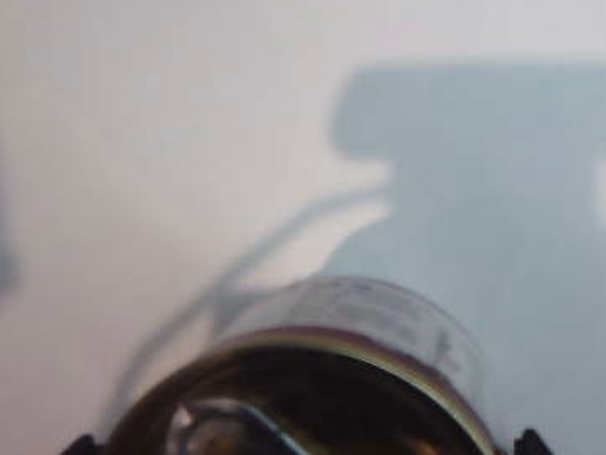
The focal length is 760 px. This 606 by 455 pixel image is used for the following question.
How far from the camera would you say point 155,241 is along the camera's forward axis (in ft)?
0.73

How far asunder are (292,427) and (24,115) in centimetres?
17.5

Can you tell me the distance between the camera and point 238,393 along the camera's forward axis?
0.303 feet

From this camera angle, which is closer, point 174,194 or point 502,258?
point 502,258

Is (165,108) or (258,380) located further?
(165,108)

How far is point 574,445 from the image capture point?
19.6 centimetres

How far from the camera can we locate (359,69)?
0.21 metres

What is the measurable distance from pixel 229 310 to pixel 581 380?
0.10m

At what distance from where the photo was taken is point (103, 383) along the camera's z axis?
224 millimetres

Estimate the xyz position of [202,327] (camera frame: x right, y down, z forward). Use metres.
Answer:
(-0.027, 0.027, 0.219)

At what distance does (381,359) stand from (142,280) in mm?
143

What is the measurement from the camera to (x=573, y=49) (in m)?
0.20

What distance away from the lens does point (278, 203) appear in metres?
0.22

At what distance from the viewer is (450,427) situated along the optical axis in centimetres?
9.1

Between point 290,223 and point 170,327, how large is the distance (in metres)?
0.04

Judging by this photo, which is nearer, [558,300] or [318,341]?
[318,341]

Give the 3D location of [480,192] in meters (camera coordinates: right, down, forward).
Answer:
(0.048, -0.009, 0.205)

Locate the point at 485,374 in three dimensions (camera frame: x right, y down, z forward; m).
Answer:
(0.048, 0.038, 0.199)

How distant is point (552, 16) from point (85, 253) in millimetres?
149

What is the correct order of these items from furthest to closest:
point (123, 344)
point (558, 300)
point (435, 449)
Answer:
1. point (123, 344)
2. point (558, 300)
3. point (435, 449)

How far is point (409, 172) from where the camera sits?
0.21 meters

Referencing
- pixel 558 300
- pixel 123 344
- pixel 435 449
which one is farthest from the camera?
pixel 123 344

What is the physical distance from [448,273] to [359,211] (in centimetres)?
3.0
